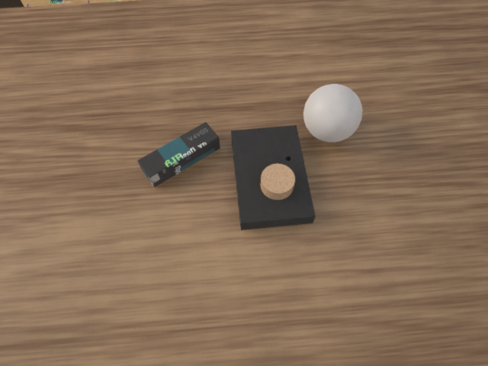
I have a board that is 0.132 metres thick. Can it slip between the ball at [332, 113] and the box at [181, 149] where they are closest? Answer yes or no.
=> No.
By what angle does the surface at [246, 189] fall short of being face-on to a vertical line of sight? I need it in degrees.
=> 0°.
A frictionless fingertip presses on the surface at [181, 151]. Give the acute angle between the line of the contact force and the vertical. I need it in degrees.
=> 0°.
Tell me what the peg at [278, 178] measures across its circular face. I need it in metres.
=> 0.031 metres.
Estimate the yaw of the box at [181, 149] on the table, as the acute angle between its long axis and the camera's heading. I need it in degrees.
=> 54°.
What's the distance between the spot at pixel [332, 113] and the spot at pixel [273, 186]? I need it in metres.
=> 0.088 metres.
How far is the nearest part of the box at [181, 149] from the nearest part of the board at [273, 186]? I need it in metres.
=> 0.012 metres.
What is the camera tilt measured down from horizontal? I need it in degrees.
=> 61°.
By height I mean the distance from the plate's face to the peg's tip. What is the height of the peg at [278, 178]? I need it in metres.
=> 0.013 metres.
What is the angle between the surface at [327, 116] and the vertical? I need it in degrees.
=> 41°.
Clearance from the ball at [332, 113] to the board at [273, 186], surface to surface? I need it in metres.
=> 0.009 metres.
